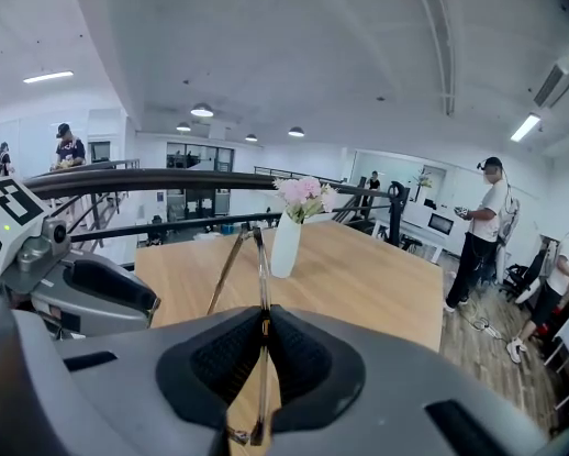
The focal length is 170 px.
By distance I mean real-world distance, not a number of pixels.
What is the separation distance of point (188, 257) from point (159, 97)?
5.257 metres

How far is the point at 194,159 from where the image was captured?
16.339 feet

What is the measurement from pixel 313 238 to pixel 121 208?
3198mm

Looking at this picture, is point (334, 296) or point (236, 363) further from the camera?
point (334, 296)

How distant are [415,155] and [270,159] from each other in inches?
180.48

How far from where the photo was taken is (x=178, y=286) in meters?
0.358

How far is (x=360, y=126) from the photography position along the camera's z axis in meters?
4.245

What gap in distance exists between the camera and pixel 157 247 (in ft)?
1.585

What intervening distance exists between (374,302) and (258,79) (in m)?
4.425

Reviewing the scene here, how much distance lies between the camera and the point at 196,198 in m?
4.765

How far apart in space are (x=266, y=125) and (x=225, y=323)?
6.184 metres

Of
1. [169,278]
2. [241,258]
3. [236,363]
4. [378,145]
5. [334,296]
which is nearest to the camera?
[236,363]

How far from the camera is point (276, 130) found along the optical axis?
5.123 meters

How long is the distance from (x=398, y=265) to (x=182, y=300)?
84.1 centimetres

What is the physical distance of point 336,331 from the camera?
0.244 feet

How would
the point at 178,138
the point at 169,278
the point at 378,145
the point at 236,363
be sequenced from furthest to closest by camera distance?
the point at 178,138, the point at 378,145, the point at 169,278, the point at 236,363

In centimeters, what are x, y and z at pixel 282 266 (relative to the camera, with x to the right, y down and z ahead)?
(-0.4, 11.1, 47.1)

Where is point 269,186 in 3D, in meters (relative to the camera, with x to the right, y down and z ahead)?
(-0.077, -0.222, 0.861)

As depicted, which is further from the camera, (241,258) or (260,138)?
(260,138)

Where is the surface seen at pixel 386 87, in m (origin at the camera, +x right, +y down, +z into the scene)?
(2.332, -3.069, 2.719)

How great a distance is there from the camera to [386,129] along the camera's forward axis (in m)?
3.866

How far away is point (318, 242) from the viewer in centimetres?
78.6
